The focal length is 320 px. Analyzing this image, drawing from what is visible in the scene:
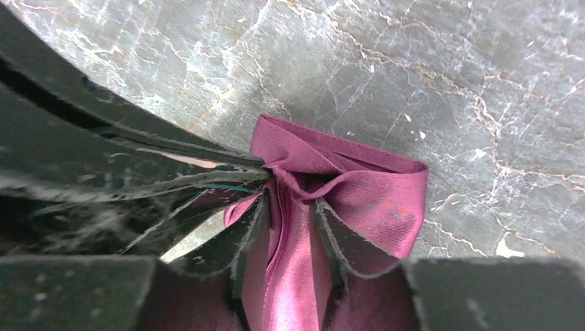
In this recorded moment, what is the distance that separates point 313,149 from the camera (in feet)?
0.47

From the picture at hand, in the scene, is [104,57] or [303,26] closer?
[303,26]

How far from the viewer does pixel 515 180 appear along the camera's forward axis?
142mm

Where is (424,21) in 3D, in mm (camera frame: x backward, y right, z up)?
(-150, 62, 68)

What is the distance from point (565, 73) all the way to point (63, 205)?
0.18m

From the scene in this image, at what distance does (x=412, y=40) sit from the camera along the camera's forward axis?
5.98 inches

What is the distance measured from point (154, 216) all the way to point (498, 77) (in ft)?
0.50

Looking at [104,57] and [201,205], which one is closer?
[201,205]

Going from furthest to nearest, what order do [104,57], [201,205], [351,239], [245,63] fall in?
1. [104,57]
2. [245,63]
3. [201,205]
4. [351,239]

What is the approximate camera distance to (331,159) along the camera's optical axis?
14.8cm

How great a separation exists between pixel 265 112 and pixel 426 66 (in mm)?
84

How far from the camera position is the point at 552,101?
0.14 meters

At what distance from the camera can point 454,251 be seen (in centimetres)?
15.1

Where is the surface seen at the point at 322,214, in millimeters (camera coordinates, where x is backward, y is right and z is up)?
(-114, 11, -17)

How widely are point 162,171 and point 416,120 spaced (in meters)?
0.12

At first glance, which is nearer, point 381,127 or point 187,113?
point 381,127

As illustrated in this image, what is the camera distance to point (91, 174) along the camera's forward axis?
0.225 ft

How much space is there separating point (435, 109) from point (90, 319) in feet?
0.51

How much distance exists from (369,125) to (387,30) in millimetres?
47

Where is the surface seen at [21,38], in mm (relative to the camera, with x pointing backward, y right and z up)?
(-70, -60, 28)

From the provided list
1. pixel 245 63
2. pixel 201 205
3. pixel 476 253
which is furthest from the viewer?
pixel 245 63

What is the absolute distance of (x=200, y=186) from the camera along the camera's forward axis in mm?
112

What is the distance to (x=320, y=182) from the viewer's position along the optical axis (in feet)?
0.48
